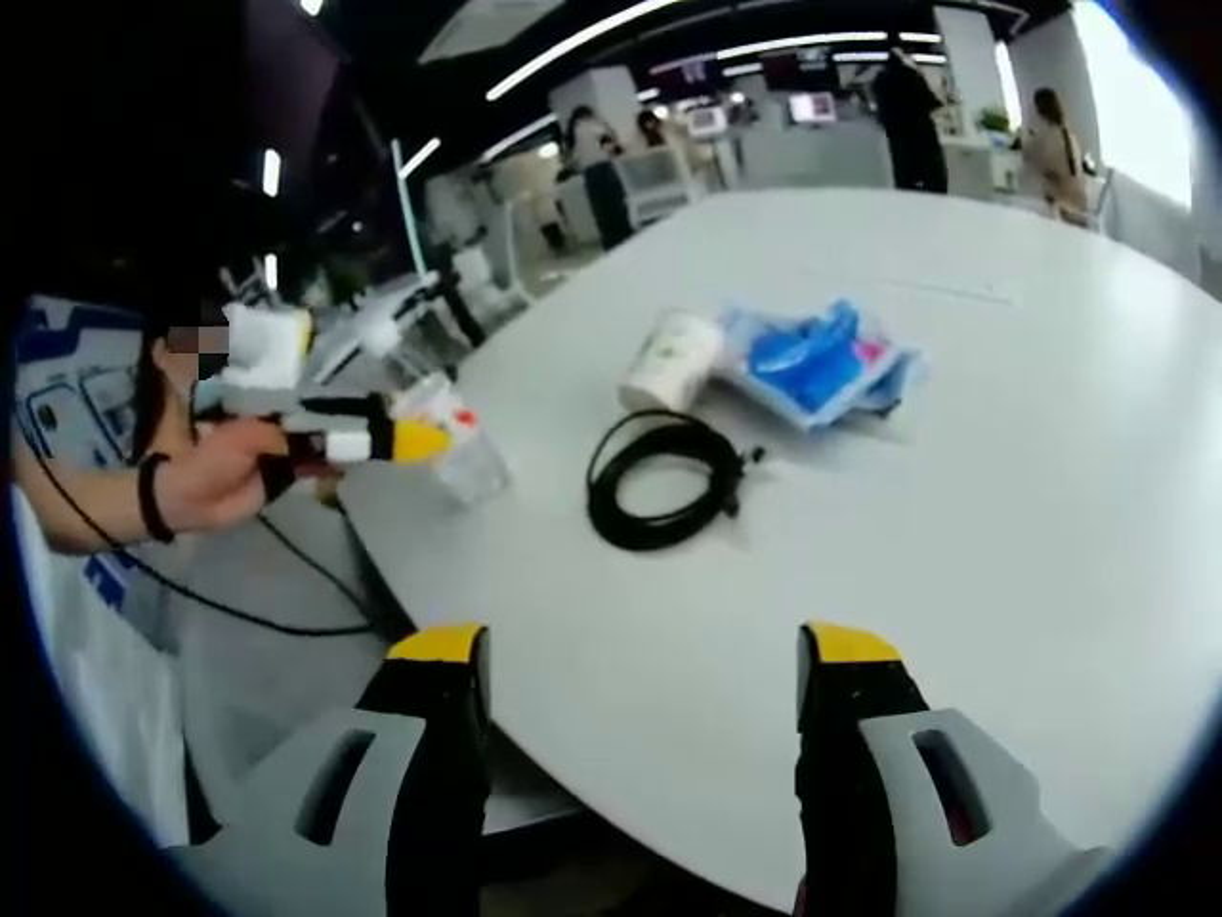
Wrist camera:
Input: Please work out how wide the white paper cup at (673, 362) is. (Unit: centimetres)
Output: ~5.5 cm.
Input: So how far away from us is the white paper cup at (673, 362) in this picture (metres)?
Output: ~0.296 m.
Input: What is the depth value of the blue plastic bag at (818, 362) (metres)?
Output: ~0.277 m.
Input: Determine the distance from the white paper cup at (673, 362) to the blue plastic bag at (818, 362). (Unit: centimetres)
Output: ~11.1 cm.
